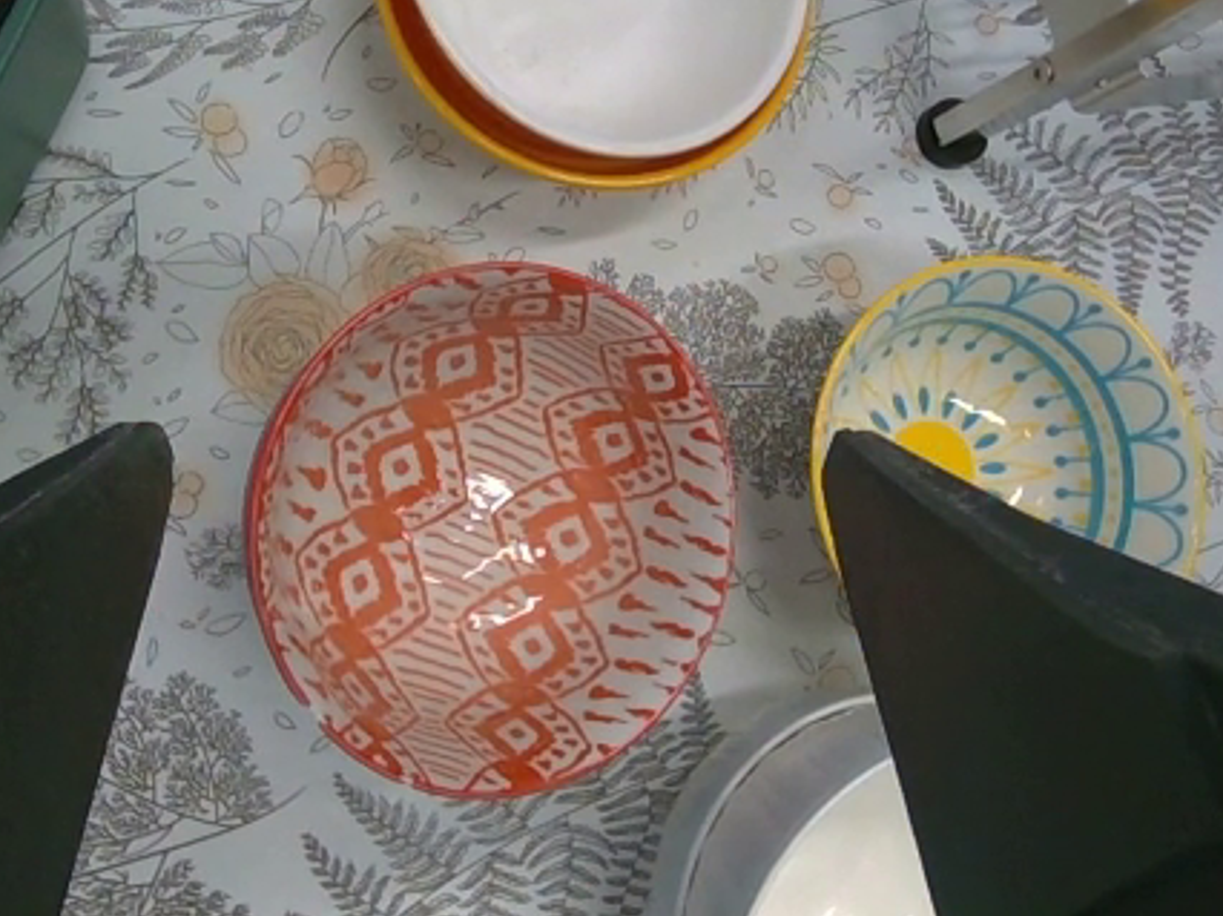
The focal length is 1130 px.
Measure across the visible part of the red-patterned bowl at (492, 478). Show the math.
Actual size ≈ 11.6 cm
Opposite edges: (489, 265), (489, 796)
Size in the image = 796 - 265 = 531 px
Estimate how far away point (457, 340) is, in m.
0.28
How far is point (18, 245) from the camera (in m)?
0.32
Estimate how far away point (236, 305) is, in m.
0.33
